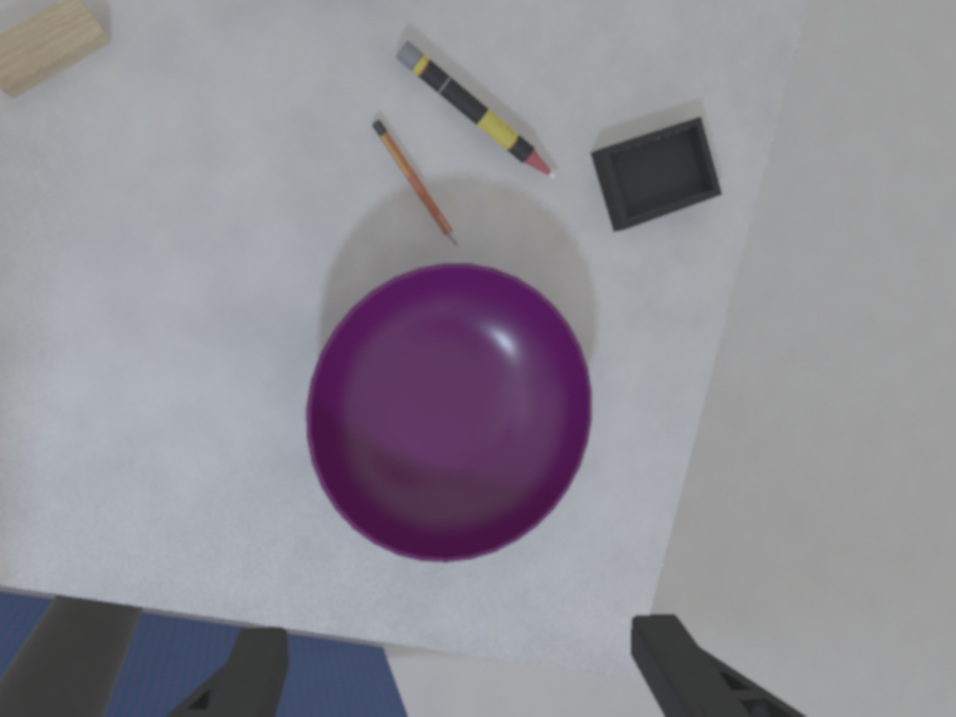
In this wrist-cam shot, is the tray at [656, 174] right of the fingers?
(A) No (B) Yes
B

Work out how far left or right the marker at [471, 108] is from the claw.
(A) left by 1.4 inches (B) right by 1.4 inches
B

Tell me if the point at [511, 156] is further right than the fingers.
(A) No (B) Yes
B

